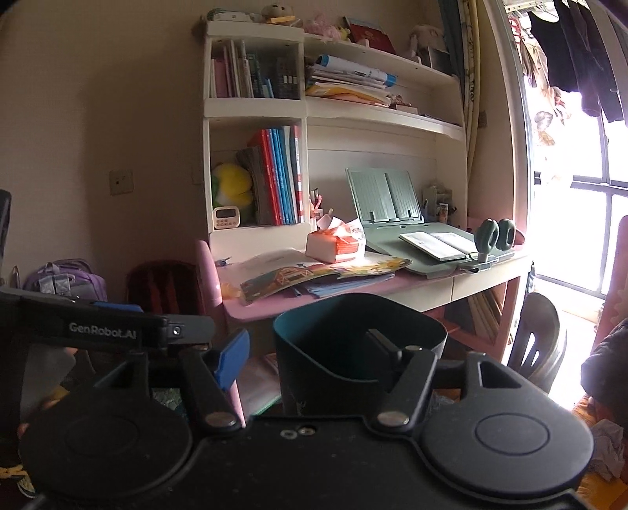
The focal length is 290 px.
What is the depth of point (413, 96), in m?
1.146
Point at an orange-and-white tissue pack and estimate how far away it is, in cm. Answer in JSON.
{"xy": [338, 241], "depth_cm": 64.6}
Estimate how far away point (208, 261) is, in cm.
56.8
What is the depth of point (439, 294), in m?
0.674
